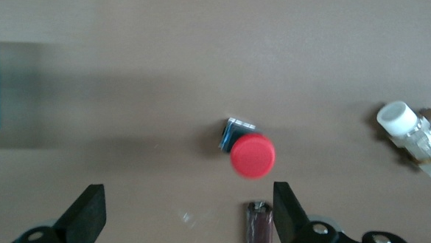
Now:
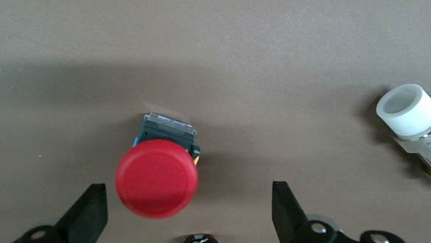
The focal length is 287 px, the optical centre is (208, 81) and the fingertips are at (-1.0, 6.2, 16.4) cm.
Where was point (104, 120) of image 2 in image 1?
[198, 123]
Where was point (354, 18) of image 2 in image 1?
[362, 54]
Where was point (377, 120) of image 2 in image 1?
[377, 125]
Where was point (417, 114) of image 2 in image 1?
[402, 121]
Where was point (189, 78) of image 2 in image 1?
[254, 95]
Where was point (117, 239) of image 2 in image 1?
[203, 204]
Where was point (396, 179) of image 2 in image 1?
[390, 165]
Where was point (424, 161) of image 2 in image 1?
[408, 153]
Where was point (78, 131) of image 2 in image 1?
[181, 130]
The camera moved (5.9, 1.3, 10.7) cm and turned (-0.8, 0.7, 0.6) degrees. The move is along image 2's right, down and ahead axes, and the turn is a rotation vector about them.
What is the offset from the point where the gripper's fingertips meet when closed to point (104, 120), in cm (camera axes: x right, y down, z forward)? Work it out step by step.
Match in image 1: (198, 123)
Lens distortion: small
Without the rotation = (198, 123) rotated by (0.8, -0.7, -0.6) degrees = (195, 119)
Shift in x = 195 − 104 = 91 px
Pixels from centre = 195 − 208 = -13 px
Depth = (focal length × move right − pixels from centre × move ahead) / shift = (287 × 5.9 − (-13) × 10.7) / 91 = (1693.3 − (-139.1)) / 91 = 1832.4 / 91 = 20.1 cm
Right of the camera = (x − centre x) × depth / focal length = (104 − 208) × 20.1 / 287 = -7.3 cm
Down from the camera = (y − centre y) × depth / focal length = (120 − 81) × 20.1 / 287 = 2.7 cm
Offset = (right, down, depth) − fingertips = (-7.3, 2.7, 20.1) − (-1.0, 6.2, 16.4) = (-6.3, -3.5, 3.7) cm
If I closed now, would that point be between the fingertips? no
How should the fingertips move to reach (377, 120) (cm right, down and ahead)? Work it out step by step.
Match in image 1: (377, 125)
Lens distortion: small
Without the rotation = (377, 125) rotated by (0.8, -0.7, -0.6) degrees = (372, 119)
Shift in x = 372 − 377 = -5 px, too small to triangulate
Depth by eye ≈ 22.0 cm
Right of the camera = (x − centre x) × depth / focal length = (377 − 208) × 22.0 / 287 = 13.0 cm
Down from the camera = (y − centre y) × depth / focal length = (120 − 81) × 22.0 / 287 = 3.0 cm
Offset = (right, down, depth) − fingertips = (13.0, 3.0, 22.0) − (-1.0, 6.2, 16.4) = (14.0, -3.2, 5.6) cm
If I closed now, would that point be between the fingertips? no
